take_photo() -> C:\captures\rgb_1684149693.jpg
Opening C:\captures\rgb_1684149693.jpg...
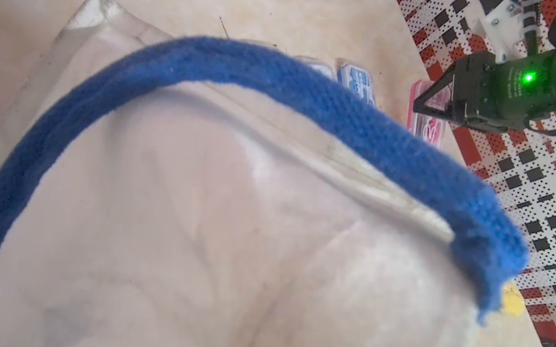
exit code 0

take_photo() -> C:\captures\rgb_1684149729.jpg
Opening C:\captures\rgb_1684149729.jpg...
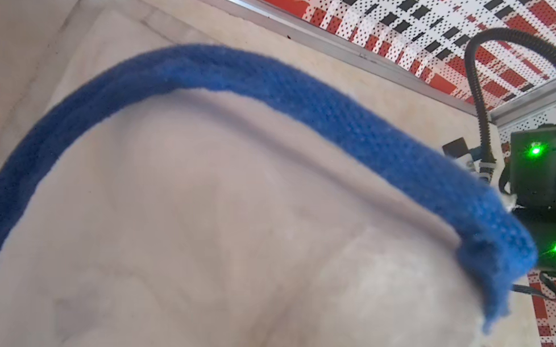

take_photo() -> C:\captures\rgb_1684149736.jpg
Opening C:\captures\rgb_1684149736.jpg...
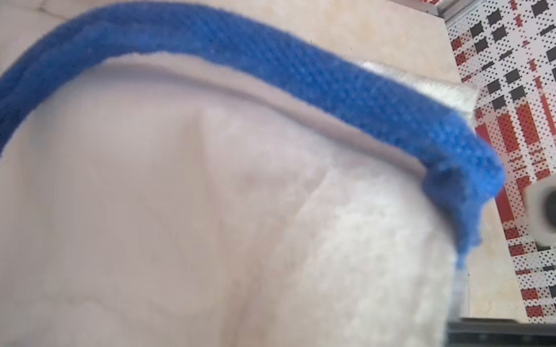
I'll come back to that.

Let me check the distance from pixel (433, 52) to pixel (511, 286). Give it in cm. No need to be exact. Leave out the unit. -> 41
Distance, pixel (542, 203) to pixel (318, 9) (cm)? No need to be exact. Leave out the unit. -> 44
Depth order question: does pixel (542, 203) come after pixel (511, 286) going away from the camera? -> No
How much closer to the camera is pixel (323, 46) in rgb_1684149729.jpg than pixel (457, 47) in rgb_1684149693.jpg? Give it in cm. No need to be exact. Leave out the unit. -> 10
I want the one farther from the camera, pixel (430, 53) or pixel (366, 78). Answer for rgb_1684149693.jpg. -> pixel (430, 53)
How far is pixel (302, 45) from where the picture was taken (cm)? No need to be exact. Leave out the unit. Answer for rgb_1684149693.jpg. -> 53
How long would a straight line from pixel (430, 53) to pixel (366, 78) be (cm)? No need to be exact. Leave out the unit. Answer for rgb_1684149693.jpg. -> 24
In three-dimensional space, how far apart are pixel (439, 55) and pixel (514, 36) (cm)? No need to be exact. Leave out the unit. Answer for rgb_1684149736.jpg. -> 14
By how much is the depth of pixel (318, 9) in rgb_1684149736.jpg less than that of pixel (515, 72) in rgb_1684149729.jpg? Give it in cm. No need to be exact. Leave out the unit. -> 19
